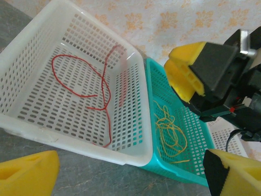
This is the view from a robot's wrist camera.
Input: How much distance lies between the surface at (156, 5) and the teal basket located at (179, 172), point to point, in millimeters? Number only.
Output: 395
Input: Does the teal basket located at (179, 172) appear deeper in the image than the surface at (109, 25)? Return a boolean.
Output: False
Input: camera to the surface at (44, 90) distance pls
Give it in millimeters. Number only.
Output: 327
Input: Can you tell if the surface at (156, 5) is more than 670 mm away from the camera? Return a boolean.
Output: False
